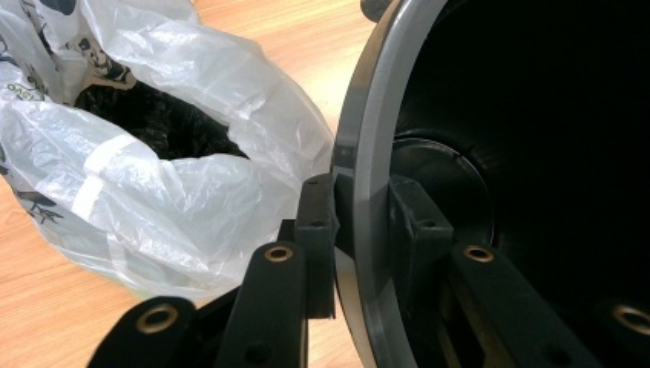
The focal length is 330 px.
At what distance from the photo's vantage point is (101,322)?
13.86 inches

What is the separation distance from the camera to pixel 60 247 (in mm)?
237

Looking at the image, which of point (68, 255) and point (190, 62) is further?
point (68, 255)

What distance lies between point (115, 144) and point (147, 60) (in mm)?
47

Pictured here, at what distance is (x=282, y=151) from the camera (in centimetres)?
17.8

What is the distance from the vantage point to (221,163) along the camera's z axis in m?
0.186

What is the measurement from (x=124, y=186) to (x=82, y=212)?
1.25 inches

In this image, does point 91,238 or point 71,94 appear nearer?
point 91,238

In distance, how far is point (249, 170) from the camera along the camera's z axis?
7.53 inches

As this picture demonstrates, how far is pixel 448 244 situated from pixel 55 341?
439mm

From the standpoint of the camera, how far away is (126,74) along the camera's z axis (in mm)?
296

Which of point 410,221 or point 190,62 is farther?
point 190,62

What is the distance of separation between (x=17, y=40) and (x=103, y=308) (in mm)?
271

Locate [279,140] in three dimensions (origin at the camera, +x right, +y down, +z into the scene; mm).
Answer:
(-24, -24, 179)

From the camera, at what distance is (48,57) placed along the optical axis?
0.235 m

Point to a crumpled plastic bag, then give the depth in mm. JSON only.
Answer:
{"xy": [160, 184], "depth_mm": 169}

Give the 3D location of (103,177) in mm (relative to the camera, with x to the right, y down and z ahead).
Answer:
(-113, -4, 168)

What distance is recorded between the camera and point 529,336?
51 mm
